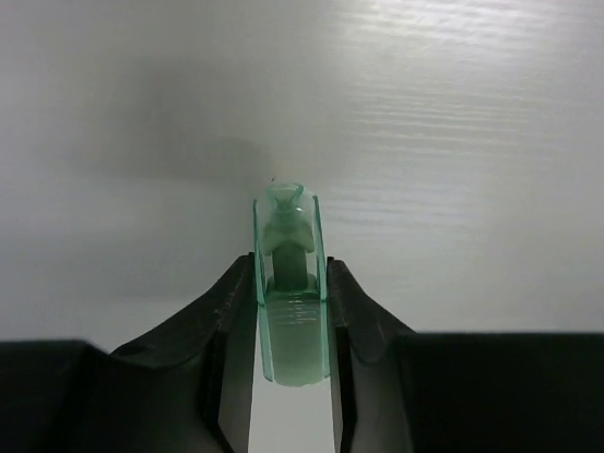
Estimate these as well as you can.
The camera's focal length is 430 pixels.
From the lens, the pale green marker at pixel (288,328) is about 13.8 centimetres away.
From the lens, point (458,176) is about 17.9 centimetres away.
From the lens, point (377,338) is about 7.7 centimetres away.
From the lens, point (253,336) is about 12.8 centimetres away.
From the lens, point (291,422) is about 25.0 centimetres away.
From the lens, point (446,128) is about 16.9 centimetres away.
